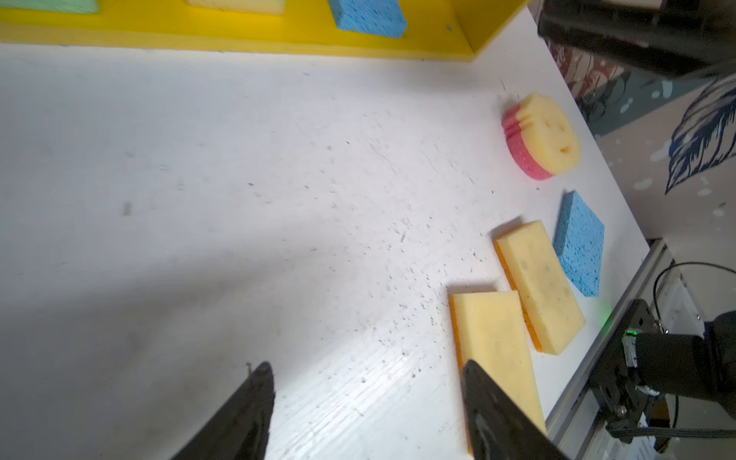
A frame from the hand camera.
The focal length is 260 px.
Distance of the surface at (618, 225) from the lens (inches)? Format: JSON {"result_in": 17.2}
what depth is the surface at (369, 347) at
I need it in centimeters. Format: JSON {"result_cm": 19.0}
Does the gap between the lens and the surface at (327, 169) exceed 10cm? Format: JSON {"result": true}
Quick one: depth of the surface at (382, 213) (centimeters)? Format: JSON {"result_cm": 22.7}
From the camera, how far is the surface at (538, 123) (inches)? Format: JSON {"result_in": 12.8}
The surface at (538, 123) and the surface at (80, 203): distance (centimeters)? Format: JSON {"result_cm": 42.9}
